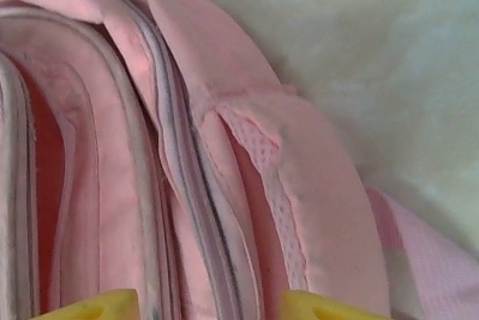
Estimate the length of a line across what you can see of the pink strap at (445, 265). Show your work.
Actual size ≈ 2.1 cm
Opposite edges: (415, 282), (468, 254)
Size in pixels = √((468 - 415)² + (282 - 254)²) = 60 px
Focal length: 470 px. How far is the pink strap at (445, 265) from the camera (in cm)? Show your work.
Distance = focal length × actual size / size in pixels = 470 × 2.1 / 60 = 16.4 cm
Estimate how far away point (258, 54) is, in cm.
19.1
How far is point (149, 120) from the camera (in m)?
0.18
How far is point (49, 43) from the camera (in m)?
0.20
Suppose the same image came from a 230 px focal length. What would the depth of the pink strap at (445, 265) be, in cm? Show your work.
Distance = focal length × actual size / size in pixels = 230 × 2.1 / 60 = 8.1 cm
